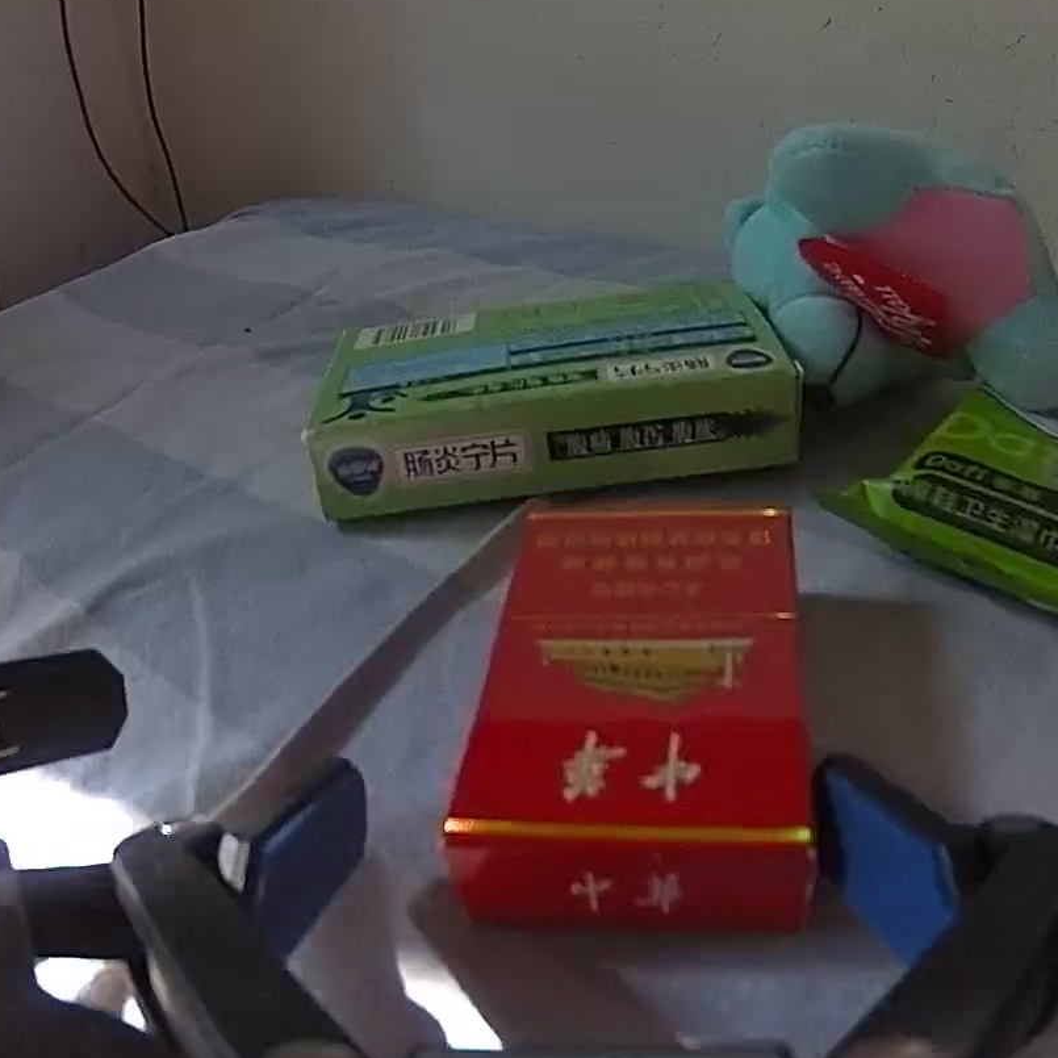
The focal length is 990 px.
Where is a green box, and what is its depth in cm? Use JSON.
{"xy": [556, 401], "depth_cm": 23.8}
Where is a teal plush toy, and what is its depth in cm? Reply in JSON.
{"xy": [904, 276], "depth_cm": 22.2}
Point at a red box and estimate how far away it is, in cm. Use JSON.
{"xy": [635, 716], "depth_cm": 16.2}
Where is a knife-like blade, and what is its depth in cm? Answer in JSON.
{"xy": [392, 670], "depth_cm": 21.2}
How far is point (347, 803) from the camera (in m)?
0.126
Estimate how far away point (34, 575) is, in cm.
25.0
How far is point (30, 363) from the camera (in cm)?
38.3
